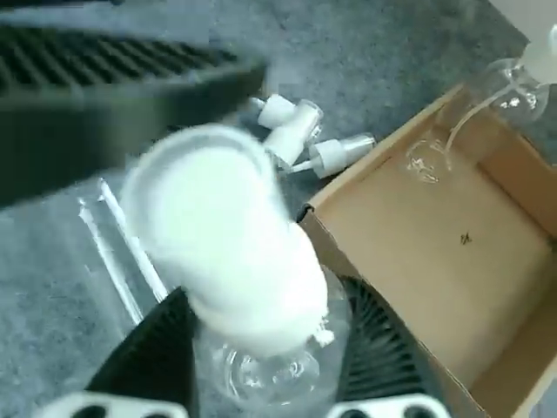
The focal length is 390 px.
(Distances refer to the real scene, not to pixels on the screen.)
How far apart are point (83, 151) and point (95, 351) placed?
0.562 ft

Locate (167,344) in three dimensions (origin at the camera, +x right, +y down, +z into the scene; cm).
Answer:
(-2.8, 3.1, 9.0)

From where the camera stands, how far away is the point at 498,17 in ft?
1.202

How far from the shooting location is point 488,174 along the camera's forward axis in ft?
0.952

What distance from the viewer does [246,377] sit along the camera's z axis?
0.345ft

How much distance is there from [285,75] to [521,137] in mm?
166

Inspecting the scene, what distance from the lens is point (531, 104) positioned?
0.655 ft

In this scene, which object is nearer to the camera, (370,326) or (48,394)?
(370,326)

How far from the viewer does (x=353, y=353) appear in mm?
92

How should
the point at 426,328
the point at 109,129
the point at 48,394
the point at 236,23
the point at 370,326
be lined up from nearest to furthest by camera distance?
1. the point at 109,129
2. the point at 370,326
3. the point at 48,394
4. the point at 426,328
5. the point at 236,23

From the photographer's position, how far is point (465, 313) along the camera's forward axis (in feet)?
0.811

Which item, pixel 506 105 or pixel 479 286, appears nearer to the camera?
pixel 506 105

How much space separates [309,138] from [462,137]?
3.81 inches

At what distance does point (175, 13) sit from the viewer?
0.285 m

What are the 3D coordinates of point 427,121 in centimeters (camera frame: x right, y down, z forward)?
(9.1, -5.8, 26.0)

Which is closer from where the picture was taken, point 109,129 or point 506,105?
point 109,129

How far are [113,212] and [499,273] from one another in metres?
0.247

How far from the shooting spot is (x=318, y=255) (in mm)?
231

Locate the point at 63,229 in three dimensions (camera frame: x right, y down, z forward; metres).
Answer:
(-0.123, 0.011, 0.215)

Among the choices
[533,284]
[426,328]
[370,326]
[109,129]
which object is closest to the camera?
[109,129]

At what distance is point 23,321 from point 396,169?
23.8 cm

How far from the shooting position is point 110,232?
0.220 metres

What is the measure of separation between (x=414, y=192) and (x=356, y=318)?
0.188 metres
